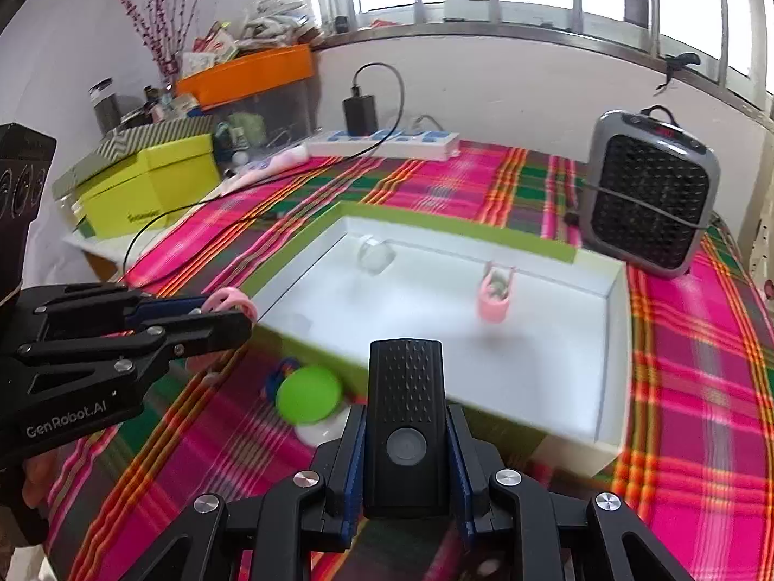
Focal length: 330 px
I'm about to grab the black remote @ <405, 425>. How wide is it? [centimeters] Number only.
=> 2.6
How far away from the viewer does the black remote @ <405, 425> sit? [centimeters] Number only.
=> 10.5
